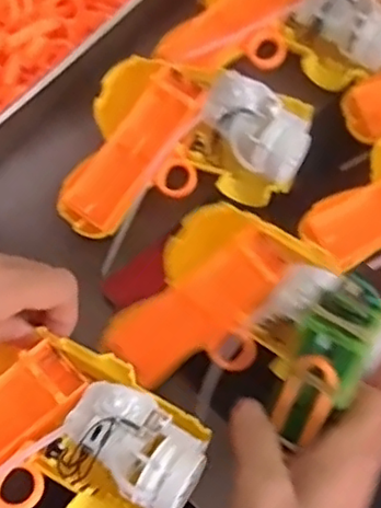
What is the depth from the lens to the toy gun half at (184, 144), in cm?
41.1
